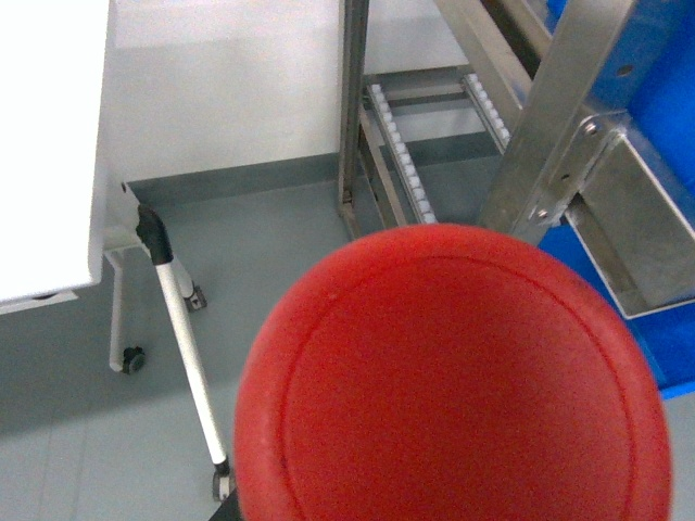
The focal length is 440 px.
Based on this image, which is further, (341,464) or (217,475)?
(217,475)

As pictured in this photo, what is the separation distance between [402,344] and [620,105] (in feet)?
1.152

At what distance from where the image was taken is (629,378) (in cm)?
7.4

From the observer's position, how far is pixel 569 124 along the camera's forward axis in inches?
13.22

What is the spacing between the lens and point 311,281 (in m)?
0.079

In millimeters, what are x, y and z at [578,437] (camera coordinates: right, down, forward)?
(35, 26, 70)

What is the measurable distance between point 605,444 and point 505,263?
3.3 centimetres

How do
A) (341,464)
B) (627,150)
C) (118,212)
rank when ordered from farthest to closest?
(118,212), (627,150), (341,464)

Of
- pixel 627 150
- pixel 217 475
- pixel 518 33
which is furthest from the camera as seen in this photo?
pixel 217 475

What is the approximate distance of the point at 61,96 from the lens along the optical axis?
456 millimetres

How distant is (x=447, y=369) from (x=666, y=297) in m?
0.340

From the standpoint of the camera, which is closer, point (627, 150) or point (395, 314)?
point (395, 314)

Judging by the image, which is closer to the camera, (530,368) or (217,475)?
(530,368)

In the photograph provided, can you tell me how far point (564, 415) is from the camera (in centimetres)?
7.1

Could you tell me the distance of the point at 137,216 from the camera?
0.724 metres

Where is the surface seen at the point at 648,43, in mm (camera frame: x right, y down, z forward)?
(195, -155, 294)

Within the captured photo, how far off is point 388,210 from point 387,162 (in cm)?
16.2

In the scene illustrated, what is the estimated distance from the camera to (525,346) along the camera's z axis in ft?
0.245

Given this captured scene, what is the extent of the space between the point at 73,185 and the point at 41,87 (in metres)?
0.158

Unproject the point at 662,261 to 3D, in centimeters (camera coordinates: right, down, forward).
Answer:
(22.8, -0.9, 32.8)

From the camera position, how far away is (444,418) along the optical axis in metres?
0.071

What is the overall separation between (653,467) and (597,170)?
0.359 metres

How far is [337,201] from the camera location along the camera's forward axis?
53.24 inches
